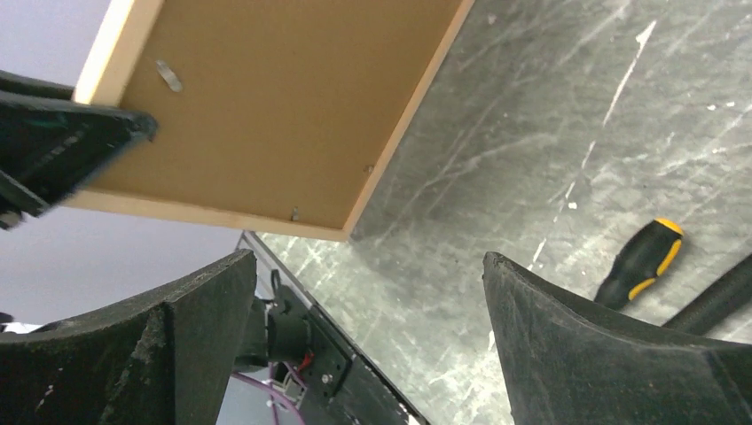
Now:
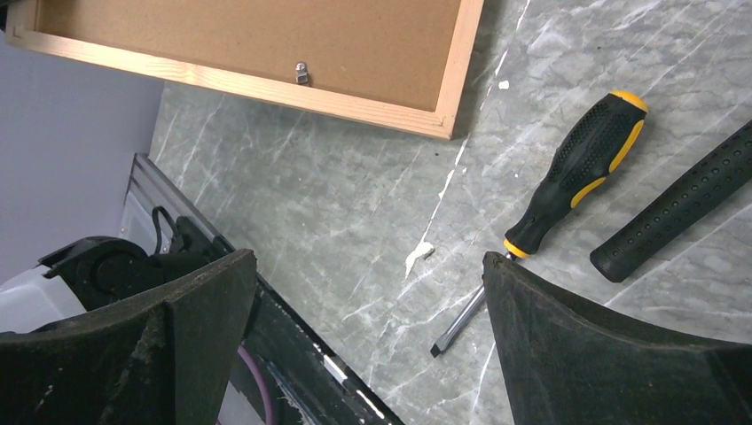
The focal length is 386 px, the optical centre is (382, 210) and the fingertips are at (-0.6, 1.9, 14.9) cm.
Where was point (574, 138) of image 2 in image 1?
[629, 249]
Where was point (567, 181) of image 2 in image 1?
[625, 279]
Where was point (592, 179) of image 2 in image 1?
[644, 279]
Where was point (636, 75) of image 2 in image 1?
[674, 208]
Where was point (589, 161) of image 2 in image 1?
[641, 266]
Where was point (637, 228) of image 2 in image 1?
[682, 319]
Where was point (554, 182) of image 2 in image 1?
[615, 280]
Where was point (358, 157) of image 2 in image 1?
[451, 249]
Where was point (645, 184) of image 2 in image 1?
[686, 286]
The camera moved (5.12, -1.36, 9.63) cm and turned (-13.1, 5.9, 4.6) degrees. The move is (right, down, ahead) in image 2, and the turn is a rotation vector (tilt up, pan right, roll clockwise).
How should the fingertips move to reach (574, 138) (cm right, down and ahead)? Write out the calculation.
Same point in image 1: (629, 249)
Lens distortion: small
Corrected for the turn = (629, 249) rotated by (13.1, -5.9, -4.6) degrees = (577, 143)
Shift in y = 143 - 138 = 5 px, too small to triangulate
Depth by eye ≈ 20.1 cm
Right of the camera = (x - centre x) × depth / focal length = (574 - 382) × 20.1 / 386 = 10.0 cm
Down from the camera = (y - centre y) × depth / focal length = (138 - 210) × 20.1 / 386 = -3.7 cm
Offset = (right, down, depth) - fingertips = (10.0, -3.7, 20.1) - (-0.6, 1.9, 14.9) = (10.6, -5.6, 5.2) cm
Between the fingers? no
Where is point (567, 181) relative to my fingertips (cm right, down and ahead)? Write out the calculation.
Same point in image 1: (625, 279)
Lens distortion: small
Corrected for the turn = (625, 279) rotated by (13.1, -5.9, -4.6) degrees = (572, 172)
Shift in y = 172 - 181 = -9 px, too small to triangulate
Depth by eye ≈ 20.5 cm
Right of the camera = (x - centre x) × depth / focal length = (567 - 382) × 20.5 / 386 = 9.8 cm
Down from the camera = (y - centre y) × depth / focal length = (181 - 210) × 20.5 / 386 = -1.5 cm
Offset = (right, down, depth) - fingertips = (9.8, -1.5, 20.5) - (-0.6, 1.9, 14.9) = (10.4, -3.4, 5.6) cm
Between the fingers? no
